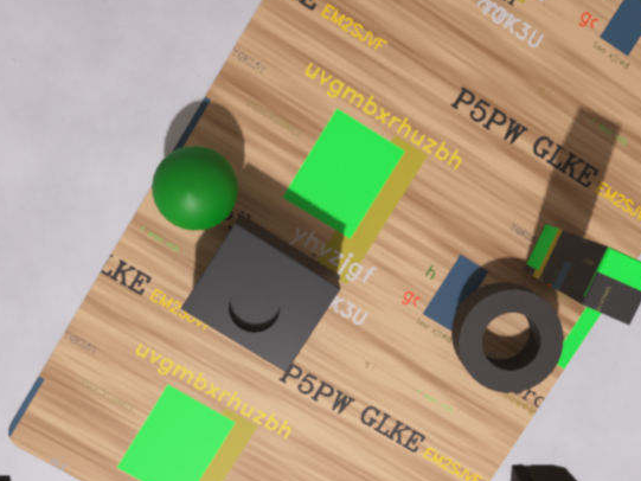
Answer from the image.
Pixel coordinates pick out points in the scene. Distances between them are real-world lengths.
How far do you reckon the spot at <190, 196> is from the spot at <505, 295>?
approximately 17.2 centimeters
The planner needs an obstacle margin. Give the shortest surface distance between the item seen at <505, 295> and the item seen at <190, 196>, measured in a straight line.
approximately 13.5 centimeters
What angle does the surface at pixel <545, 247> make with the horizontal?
approximately 90°
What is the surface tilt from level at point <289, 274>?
approximately 0°
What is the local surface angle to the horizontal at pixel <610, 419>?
approximately 0°
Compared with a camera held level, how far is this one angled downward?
approximately 81°
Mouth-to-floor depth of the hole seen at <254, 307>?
approximately 0.5 centimeters
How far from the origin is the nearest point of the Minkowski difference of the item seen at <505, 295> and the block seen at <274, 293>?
approximately 7.0 centimeters
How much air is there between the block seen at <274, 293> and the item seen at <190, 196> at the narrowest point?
approximately 0.5 centimeters
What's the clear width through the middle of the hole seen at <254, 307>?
approximately 2.5 centimeters
